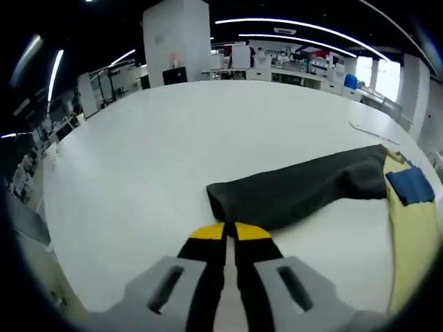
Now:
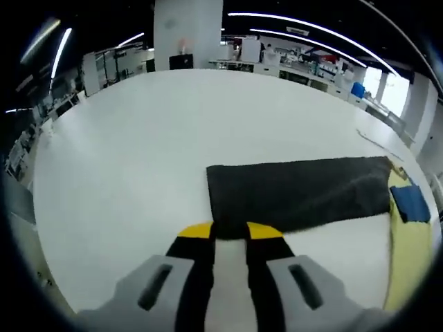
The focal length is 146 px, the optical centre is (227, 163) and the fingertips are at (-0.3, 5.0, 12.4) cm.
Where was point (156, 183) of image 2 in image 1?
[160, 198]
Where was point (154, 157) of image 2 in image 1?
[156, 174]
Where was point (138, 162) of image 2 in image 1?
[142, 179]
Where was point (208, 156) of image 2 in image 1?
[205, 168]
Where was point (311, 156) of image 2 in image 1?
[303, 156]
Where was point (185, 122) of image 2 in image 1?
[183, 138]
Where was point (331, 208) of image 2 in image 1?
[325, 202]
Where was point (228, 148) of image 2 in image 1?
[223, 159]
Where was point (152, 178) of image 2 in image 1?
[156, 193]
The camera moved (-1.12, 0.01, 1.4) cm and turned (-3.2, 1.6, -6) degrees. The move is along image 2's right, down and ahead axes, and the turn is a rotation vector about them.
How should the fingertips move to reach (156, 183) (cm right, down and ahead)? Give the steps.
Match in image 1: (160, 198)
Lens distortion: small
With the camera's turn undone = (160, 198) rotated by (3.2, -1.6, 6) degrees = (153, 183)
Parallax in x = 153 − 156 = -3 px, too small to triangulate
Estimated depth ≈ 15.6 cm
Right of the camera ≈ -8.4 cm
Down from the camera ≈ 2.3 cm
From the fingertips = (right, down, depth) − fingertips = (-8.4, 2.3, 15.6) − (-0.3, 5.0, 12.4) = (-8.1, -2.7, 3.2) cm
Between the fingers? no
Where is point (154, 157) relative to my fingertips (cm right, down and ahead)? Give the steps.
Match in image 1: (156, 174)
Lens distortion: small
With the camera's turn undone = (156, 174) rotated by (3.2, -1.6, 6) degrees = (151, 158)
Parallax in x = 151 − 154 = -3 px, too small to triangulate
Estimated depth ≈ 19.0 cm
Right of the camera ≈ -10.5 cm
Down from the camera ≈ -0.9 cm
From the fingertips = (right, down, depth) − fingertips = (-10.5, -0.9, 19.0) − (-0.3, 5.0, 12.4) = (-10.2, -5.9, 6.6) cm
Between the fingers? no
